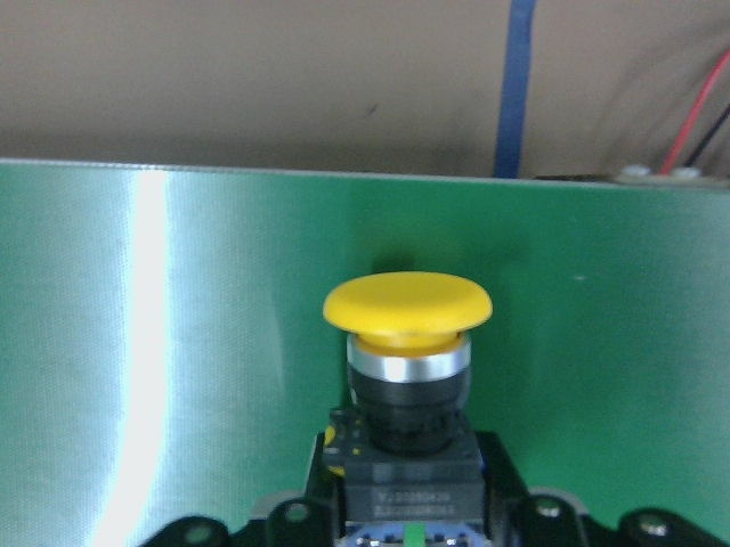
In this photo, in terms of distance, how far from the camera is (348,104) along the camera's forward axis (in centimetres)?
22.8

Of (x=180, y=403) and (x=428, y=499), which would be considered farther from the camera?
(x=180, y=403)

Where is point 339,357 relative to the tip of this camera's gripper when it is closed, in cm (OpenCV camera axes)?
(-2.1, -3.0, 1.4)

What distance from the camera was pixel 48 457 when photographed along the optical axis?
17.8 centimetres

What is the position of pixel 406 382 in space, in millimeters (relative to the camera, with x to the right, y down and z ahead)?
(9, 24, 118)

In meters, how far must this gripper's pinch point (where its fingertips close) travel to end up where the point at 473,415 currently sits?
0.032

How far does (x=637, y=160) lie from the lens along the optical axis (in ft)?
0.764

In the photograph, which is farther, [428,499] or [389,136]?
[389,136]

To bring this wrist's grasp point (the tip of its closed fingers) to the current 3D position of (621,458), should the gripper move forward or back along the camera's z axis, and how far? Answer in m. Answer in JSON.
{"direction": "forward", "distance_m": 0.021}

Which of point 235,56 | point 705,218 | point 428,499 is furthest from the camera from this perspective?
point 235,56

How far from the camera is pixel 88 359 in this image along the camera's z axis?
0.173 m

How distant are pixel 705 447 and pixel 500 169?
0.429 ft

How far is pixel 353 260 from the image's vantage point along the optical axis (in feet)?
0.557

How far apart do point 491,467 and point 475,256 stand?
0.214ft

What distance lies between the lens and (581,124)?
0.230 meters

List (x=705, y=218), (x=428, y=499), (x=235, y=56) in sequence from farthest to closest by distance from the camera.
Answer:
(x=235, y=56), (x=705, y=218), (x=428, y=499)

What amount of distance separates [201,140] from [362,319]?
0.147 metres

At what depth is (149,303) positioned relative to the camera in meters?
0.171

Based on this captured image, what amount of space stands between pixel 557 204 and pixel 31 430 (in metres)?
0.187

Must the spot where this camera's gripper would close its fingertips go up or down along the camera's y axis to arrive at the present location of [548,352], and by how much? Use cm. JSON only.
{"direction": "up", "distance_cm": 3.2}

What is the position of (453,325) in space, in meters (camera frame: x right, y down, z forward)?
(0.019, 0.012, 0.120)

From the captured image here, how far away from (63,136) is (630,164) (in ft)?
0.811

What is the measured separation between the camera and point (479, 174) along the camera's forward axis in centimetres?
23.3

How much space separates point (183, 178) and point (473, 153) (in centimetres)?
12.6

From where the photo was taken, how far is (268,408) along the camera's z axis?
0.580ft

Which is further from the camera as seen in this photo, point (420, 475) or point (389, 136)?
point (389, 136)

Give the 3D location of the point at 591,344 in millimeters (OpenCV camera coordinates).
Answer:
(74, 23, 175)
